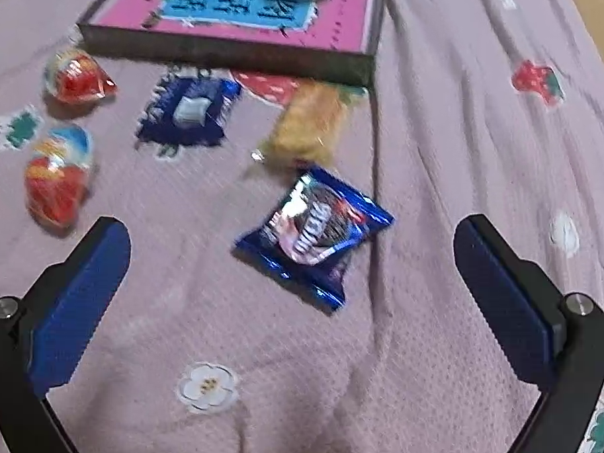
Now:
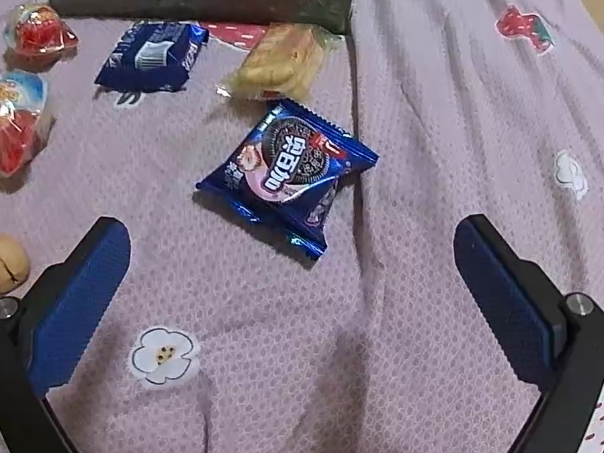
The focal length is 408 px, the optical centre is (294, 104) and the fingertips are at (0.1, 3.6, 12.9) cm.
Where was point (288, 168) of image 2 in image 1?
[315, 233]
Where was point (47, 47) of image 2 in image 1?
[88, 95]
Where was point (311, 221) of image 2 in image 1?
[333, 277]
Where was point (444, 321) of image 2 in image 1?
[439, 361]
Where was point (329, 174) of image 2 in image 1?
[350, 239]
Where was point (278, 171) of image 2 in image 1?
[306, 235]
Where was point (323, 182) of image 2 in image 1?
[344, 246]
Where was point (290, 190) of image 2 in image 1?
[316, 253]
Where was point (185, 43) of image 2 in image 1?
[220, 99]
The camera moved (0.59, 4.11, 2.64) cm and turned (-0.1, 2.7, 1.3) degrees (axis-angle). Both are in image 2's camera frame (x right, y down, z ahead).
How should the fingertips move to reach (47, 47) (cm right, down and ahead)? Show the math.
Same point in image 1: (88, 95)
Lens distortion: too large to triangulate
Depth by eye ~ 27.7 cm
Right of the camera ~ -19.4 cm
Down from the camera ~ -4.5 cm
Offset = (right, down, depth) - fingertips = (-19.4, -4.5, 27.7) - (0.1, 3.6, 12.9) = (-19.5, -8.1, 14.8) cm
Would the fingertips close on that exact spot? no
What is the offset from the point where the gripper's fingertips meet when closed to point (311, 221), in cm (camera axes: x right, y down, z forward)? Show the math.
Same point in image 1: (333, 277)
Lens distortion: too large to triangulate
Depth by eye ~ 19.1 cm
Right of the camera ~ 0.8 cm
Down from the camera ~ 5.7 cm
Offset = (right, down, depth) - fingertips = (0.8, 5.7, 19.1) - (0.1, 3.6, 12.9) = (0.7, 2.1, 6.2) cm
Would the fingertips close on that exact spot? no
